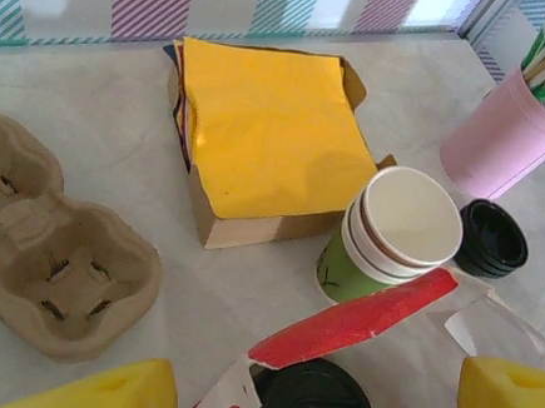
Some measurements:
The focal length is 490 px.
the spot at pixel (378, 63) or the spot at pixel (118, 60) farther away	spot at pixel (378, 63)
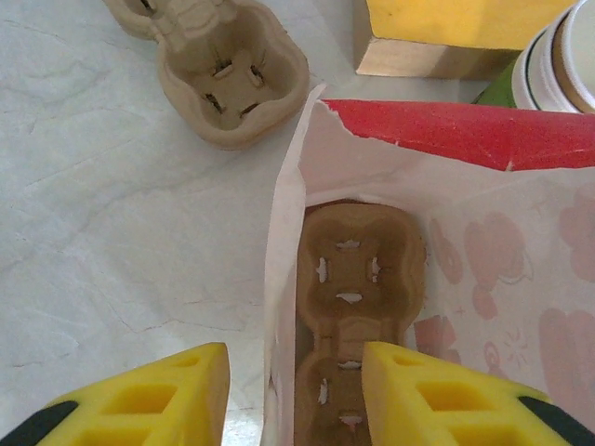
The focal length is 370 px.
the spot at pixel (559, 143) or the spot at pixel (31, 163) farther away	spot at pixel (31, 163)
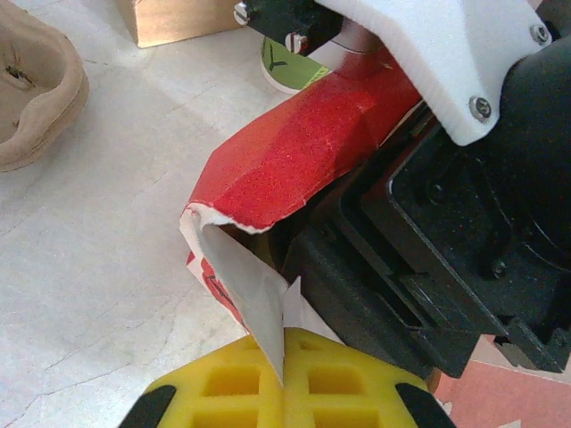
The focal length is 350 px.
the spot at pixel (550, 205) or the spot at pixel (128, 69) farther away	spot at pixel (128, 69)
